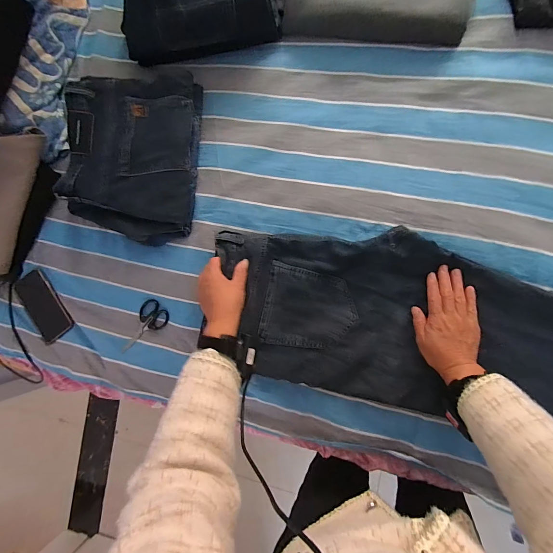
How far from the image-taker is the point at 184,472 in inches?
13.50

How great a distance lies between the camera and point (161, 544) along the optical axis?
0.874 feet

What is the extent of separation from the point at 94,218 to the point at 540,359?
85.6 centimetres

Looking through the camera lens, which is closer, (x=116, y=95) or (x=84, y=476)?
(x=116, y=95)

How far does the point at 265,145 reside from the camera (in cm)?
59.5

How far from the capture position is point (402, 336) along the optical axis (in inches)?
21.10

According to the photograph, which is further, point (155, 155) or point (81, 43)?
point (81, 43)

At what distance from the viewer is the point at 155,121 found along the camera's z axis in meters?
0.59

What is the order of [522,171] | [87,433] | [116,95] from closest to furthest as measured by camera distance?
[522,171], [116,95], [87,433]

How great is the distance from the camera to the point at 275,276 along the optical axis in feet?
1.85

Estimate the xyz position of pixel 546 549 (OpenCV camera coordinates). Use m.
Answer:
(0.246, 0.250, 0.282)

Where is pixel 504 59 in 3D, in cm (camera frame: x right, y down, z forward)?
(38.5, -36.7, 52.3)

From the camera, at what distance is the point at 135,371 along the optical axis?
645 mm

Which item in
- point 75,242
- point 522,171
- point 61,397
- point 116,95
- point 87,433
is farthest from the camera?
point 61,397

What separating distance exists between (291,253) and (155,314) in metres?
0.31

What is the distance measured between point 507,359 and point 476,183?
0.30 metres

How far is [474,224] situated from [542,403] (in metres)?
0.32

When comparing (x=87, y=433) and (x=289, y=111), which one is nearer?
(x=289, y=111)

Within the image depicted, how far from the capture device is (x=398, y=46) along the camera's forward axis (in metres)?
0.56

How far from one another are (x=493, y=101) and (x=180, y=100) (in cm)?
56.6

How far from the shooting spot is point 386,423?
1.857ft

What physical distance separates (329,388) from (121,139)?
23.87 inches

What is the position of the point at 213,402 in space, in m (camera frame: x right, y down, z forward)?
(-0.083, 0.166, 0.405)
